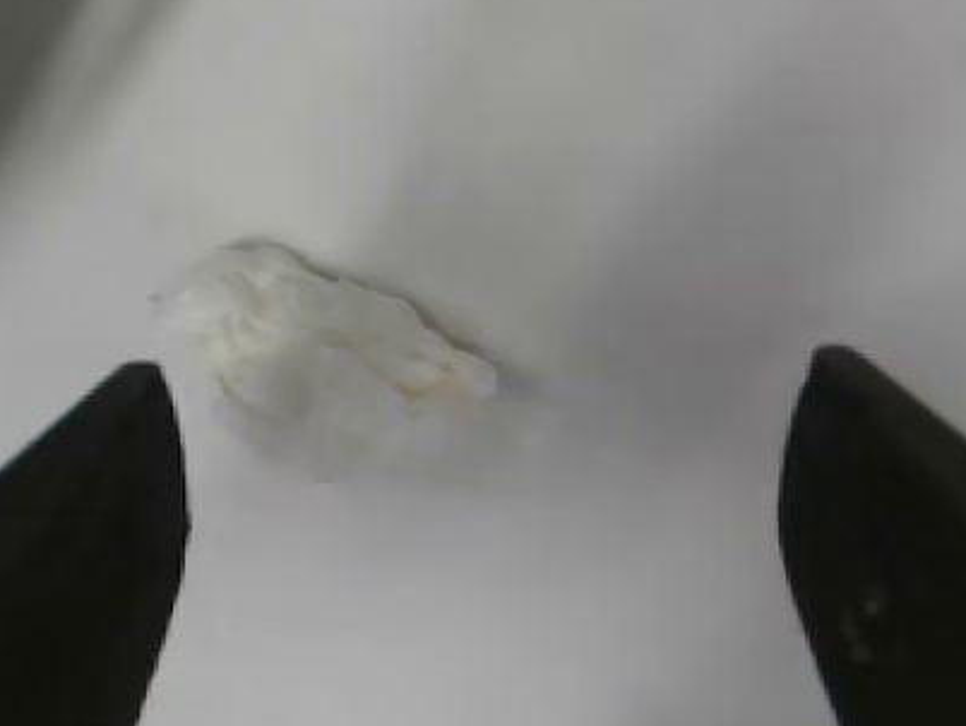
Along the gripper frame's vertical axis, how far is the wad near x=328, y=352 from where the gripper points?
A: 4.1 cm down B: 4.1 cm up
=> A
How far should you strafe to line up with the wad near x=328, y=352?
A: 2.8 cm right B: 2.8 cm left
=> B
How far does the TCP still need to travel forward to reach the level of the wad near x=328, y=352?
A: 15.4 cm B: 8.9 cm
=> B
